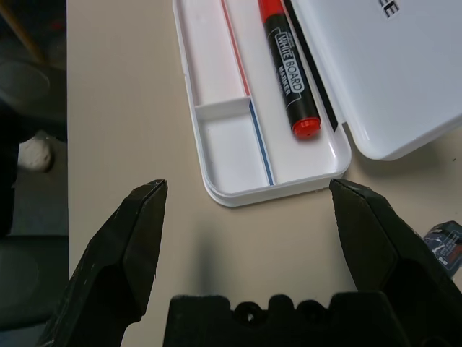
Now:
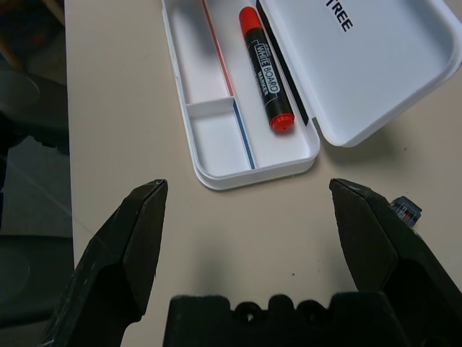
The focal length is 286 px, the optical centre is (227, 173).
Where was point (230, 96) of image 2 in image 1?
[246, 96]
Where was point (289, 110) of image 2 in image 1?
[314, 113]
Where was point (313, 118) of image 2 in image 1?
[344, 123]
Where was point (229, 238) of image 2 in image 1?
[241, 264]
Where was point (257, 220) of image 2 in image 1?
[274, 243]
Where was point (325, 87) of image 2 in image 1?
[359, 86]
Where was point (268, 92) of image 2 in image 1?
[290, 92]
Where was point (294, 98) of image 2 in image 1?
[321, 98]
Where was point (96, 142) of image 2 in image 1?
[96, 149]
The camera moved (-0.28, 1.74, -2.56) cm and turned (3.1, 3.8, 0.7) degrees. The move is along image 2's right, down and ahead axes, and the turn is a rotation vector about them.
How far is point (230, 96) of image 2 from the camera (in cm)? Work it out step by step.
Same point in image 1: (246, 96)
Lens distortion: small
With the camera's turn undone = (246, 96) rotated by (-3.1, -3.8, -0.7) degrees = (226, 112)
Disparity in y = 112 − 96 = 16 px
Pixels from centre = 112 − 173 = -61 px
Depth = (focal length × move down − pixels from centre × move ahead) ÷ disparity = (286 × 1.74 − (-61) × (-2.56)) ÷ 16 = (497.64 − 156.16) ÷ 16 = 341.48 ÷ 16 = 21.3 cm
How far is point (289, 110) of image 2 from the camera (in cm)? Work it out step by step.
Same point in image 1: (314, 113)
Lens distortion: small
With the camera's turn undone = (314, 113) rotated by (-3.1, -3.8, -0.7) degrees = (292, 129)
Disparity in y = 129 − 110 = 19 px
Pixels from centre = 129 − 173 = -44 px
Depth = (focal length × move down − pixels from centre × move ahead) ÷ disparity = (286 × 1.74 − (-44) × (-2.56)) ÷ 19 = (497.64 − 112.64) ÷ 19 = 385 ÷ 19 = 20.3 cm
